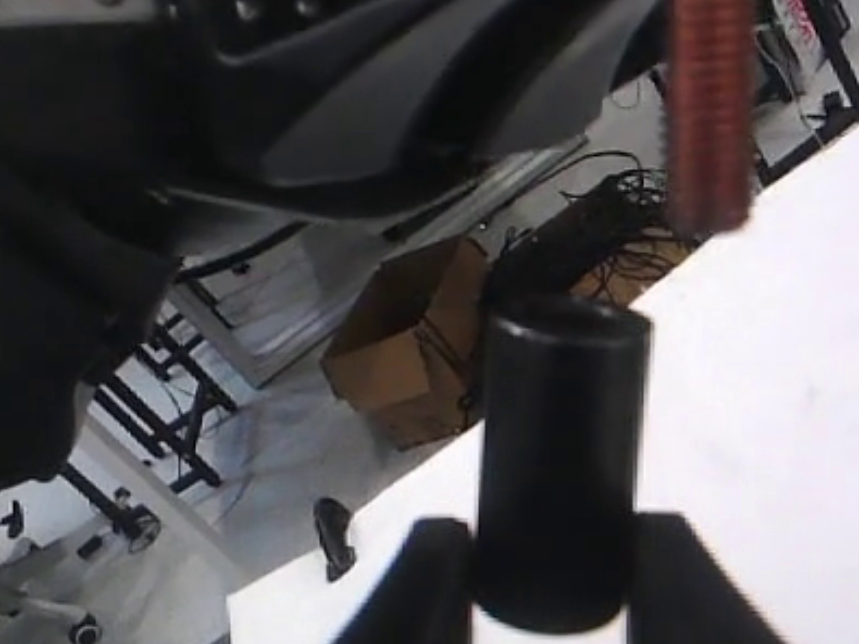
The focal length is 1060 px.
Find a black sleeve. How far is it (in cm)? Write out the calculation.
Position in the image: (555, 457)
Edges: (544, 634), (571, 296)
Size in the image = √((571 - 544)² + (634 - 296)²) = 339 px
Actual size ≈ 3.3 cm
Distance from the camera = focal length × actual size / size in the image = 1060 × 3.3 / 339 = 10.3 cm
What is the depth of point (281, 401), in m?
2.87
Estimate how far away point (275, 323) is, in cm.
316.8
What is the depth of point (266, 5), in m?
0.13
